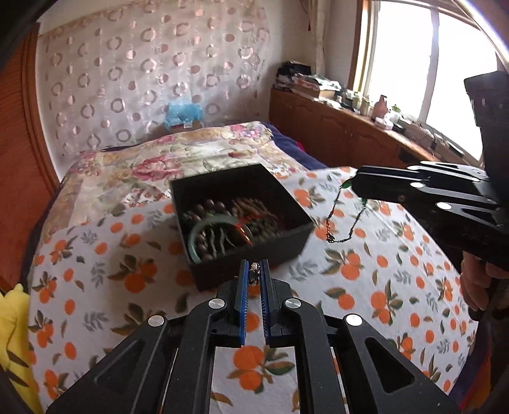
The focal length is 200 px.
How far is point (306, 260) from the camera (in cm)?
22.6
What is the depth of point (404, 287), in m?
0.198
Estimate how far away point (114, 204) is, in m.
0.659
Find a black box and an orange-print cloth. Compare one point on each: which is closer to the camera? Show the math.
Black box: pixel (251, 182), depth ~ 27.6 cm
Orange-print cloth: pixel (103, 275), depth ~ 17.8 cm
Comparison: 17.8 < 27.6
Closer: orange-print cloth
